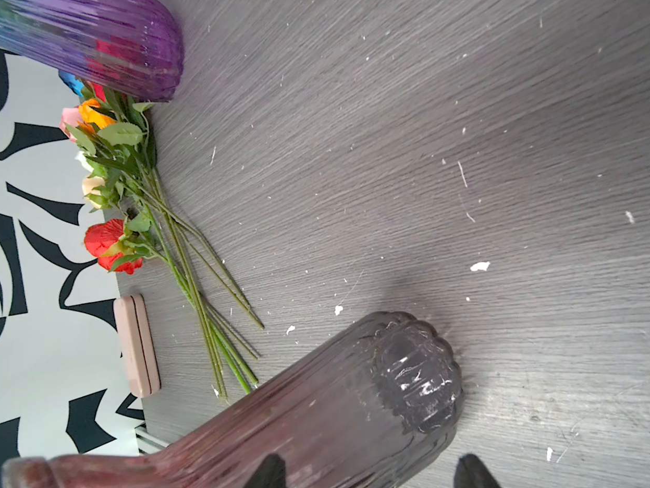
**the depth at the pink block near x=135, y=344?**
Depth: 0.660m.

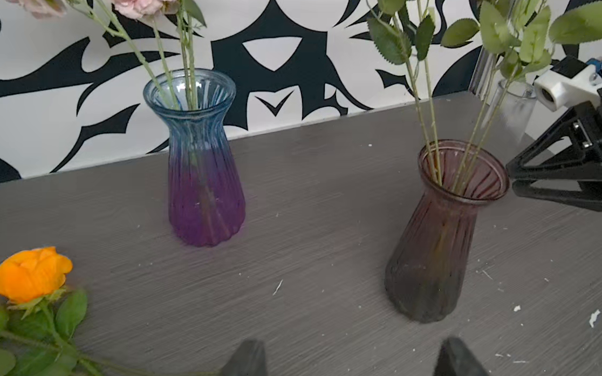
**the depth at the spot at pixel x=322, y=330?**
Depth: 0.472m.

